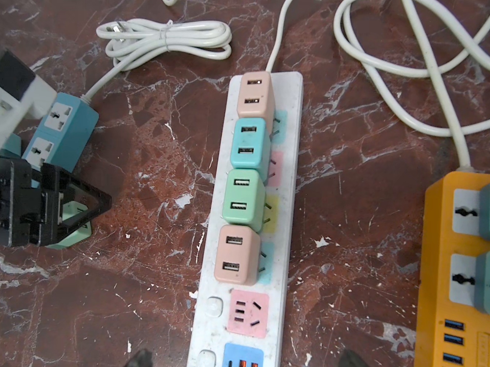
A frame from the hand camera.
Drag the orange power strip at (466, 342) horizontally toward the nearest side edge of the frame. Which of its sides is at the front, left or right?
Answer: right
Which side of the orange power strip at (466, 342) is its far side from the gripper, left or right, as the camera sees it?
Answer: right
